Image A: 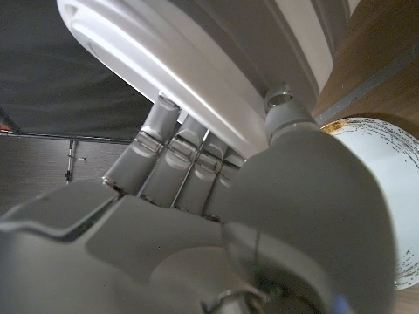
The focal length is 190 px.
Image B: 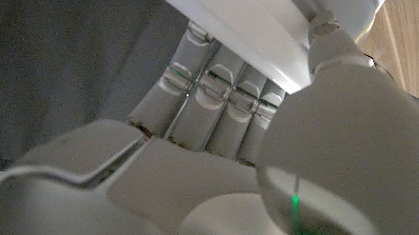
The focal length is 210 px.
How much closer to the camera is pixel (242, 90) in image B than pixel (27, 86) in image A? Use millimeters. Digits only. 448
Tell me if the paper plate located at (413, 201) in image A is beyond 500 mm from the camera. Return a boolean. false
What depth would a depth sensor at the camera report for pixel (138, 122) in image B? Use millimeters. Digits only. 97
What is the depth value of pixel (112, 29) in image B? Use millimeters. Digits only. 475
